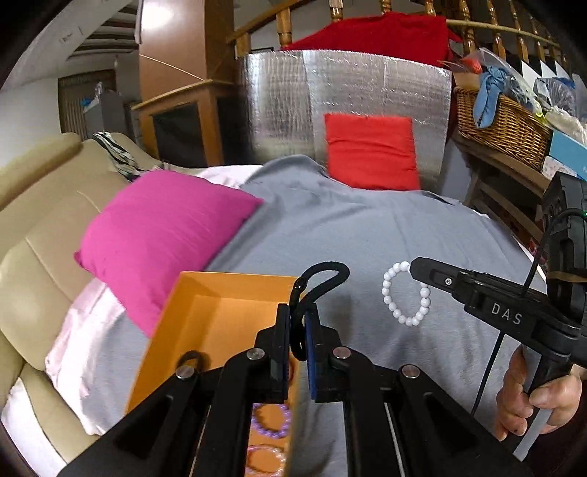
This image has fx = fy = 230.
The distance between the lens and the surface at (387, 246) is four hundred seventy millimetres.
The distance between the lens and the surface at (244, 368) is seventy-one millimetres.
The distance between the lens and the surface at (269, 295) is three hundred forty-four millimetres.
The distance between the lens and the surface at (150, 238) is three hundred fifty-seven millimetres.
